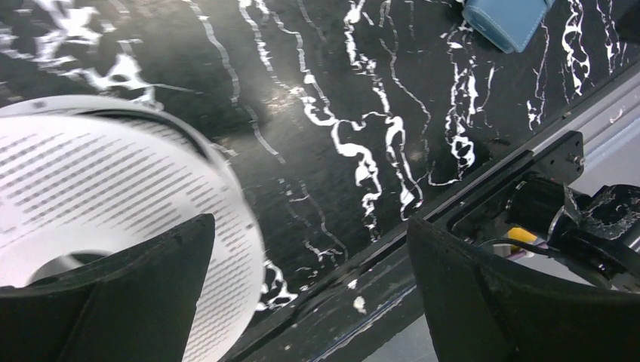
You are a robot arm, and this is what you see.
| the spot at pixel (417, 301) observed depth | 39.5cm |
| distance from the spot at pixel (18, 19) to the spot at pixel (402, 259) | 36.5cm |
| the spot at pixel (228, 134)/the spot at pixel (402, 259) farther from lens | the spot at pixel (402, 259) |
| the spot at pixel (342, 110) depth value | 26.6cm |
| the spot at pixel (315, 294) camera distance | 33.4cm |
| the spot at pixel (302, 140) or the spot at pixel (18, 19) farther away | the spot at pixel (302, 140) |
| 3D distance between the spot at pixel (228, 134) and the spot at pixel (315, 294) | 18.8cm |
